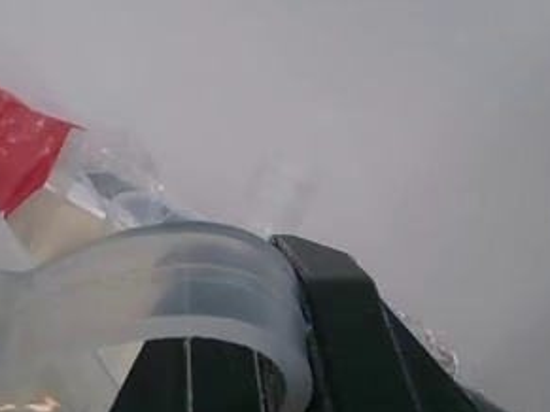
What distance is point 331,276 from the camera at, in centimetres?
8.0 cm
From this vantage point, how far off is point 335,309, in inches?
2.9 in
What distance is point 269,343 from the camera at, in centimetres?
7.0 cm
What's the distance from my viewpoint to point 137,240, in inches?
3.2 in
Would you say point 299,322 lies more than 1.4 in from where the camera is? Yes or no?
Yes
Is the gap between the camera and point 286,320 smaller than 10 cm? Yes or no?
Yes
